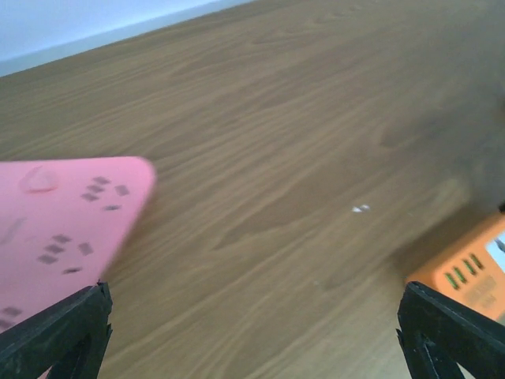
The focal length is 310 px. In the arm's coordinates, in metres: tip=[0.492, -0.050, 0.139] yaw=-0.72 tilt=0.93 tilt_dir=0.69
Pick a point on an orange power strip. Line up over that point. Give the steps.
Orange power strip: pixel (467, 272)
Where the gripper would land: (216, 329)
Error right in the picture: about 0.182 m
Error up in the picture: about 0.036 m
Picture right, in the arm's axes = (cos(yaw), sin(yaw)) = (cos(-0.72), sin(-0.72)) = (0.752, -0.659)
Picture up, in the arm's axes = (-sin(yaw), cos(yaw)) = (0.659, 0.752)
Move = error right * picture right + error up * picture up = 0.182 * (0.752, -0.659) + 0.036 * (0.659, 0.752) = (0.161, -0.093) m
Target = tip + move = (0.492, -0.050) + (0.161, -0.093) = (0.653, -0.143) m
Length of the move = sqrt(0.161^2 + (-0.093)^2) = 0.186 m
Lined up before moving (within 0.02 m)? 0.186 >= 0.02, so no
